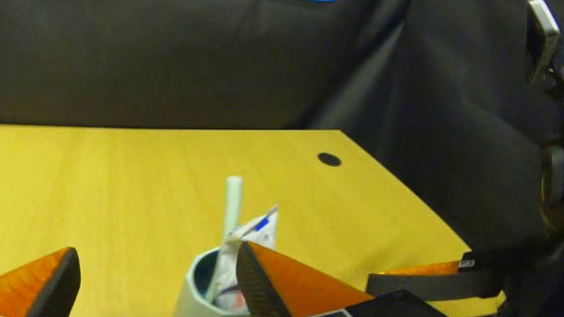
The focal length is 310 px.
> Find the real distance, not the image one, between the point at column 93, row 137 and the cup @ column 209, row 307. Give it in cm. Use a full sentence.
Taking depth into account, the point at column 93, row 137 and the cup @ column 209, row 307 are 44.5 centimetres apart.
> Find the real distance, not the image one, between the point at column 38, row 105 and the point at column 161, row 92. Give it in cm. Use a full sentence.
Taking depth into account, the point at column 38, row 105 and the point at column 161, row 92 are 24.9 centimetres apart.
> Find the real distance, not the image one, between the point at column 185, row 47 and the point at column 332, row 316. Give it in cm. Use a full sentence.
Taking depth into account, the point at column 185, row 47 and the point at column 332, row 316 are 54.5 centimetres apart.
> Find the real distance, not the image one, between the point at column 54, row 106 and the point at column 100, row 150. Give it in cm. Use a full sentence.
Taking depth into account, the point at column 54, row 106 and the point at column 100, row 150 are 15.1 centimetres apart.
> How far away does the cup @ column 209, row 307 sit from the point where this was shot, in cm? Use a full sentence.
The cup @ column 209, row 307 is at a depth of 19.2 centimetres.
